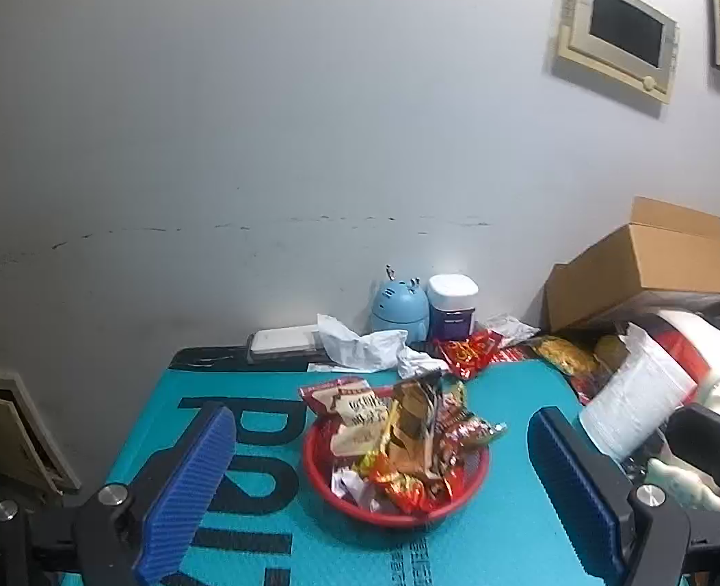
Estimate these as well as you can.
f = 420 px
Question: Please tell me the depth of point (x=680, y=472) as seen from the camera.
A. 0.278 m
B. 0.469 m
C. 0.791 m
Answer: A

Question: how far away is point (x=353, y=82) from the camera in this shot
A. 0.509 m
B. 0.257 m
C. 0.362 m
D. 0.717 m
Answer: A

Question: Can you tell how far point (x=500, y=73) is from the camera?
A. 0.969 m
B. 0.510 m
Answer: B

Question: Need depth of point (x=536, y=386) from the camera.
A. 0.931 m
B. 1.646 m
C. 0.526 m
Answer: C

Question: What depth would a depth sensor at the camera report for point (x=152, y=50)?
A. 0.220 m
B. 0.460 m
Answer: B

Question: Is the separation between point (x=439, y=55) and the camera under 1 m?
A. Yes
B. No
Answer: A

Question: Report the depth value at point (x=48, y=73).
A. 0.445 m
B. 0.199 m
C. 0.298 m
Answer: A

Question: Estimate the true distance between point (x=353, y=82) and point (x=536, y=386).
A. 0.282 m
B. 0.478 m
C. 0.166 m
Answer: B

